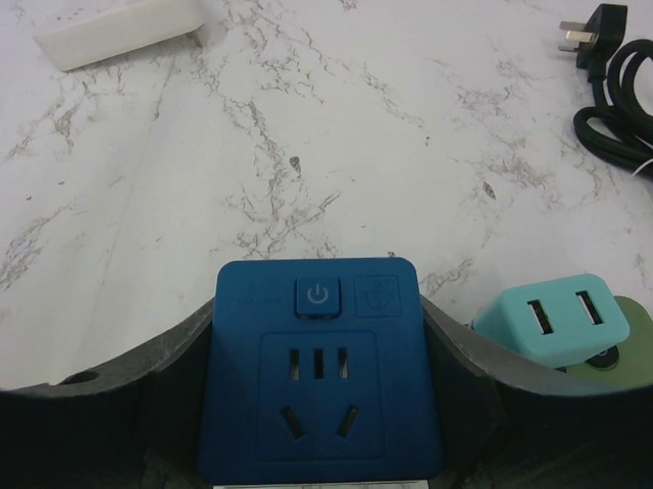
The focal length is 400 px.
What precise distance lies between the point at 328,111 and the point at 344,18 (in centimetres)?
11.8

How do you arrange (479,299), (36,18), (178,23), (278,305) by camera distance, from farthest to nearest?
(36,18), (178,23), (479,299), (278,305)

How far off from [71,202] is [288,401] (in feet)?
0.801

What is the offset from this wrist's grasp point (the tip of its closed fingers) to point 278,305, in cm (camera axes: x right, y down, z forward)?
(-1.1, -0.4, -3.6)

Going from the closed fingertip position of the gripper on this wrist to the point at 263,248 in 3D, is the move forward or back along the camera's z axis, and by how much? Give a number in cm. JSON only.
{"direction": "forward", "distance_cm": 9.4}

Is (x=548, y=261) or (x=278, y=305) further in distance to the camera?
(x=548, y=261)

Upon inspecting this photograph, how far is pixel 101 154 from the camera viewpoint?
0.946 ft

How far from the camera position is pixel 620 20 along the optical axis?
0.278 metres

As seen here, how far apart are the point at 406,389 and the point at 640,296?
0.629 ft

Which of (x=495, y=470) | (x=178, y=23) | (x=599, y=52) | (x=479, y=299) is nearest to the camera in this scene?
(x=495, y=470)

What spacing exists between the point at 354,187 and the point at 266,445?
0.627 feet

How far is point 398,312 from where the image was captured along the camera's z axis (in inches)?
4.36

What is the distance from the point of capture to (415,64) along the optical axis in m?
0.319

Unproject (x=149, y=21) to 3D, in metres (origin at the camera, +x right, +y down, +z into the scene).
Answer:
(-0.138, -0.176, 0.311)

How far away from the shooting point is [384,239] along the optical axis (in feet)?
0.793

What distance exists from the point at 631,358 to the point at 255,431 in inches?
7.20

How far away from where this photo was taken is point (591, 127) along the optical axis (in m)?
0.266

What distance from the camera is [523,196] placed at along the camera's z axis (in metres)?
0.252

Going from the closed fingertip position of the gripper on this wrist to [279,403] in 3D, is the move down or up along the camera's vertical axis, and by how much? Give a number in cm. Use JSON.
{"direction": "down", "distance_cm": 1.9}

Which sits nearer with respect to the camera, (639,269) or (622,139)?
(639,269)

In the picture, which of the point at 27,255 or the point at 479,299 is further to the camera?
the point at 27,255

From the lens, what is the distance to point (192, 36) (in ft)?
1.128

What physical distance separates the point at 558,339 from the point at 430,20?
305mm

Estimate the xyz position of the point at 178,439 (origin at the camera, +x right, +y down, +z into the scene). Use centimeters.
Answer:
(-3.2, 4.3, 8.7)

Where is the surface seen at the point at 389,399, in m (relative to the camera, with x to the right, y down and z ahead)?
(0.016, 0.039, 0.099)

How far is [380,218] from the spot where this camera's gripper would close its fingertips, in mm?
113

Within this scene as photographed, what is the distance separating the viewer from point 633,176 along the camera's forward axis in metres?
0.256
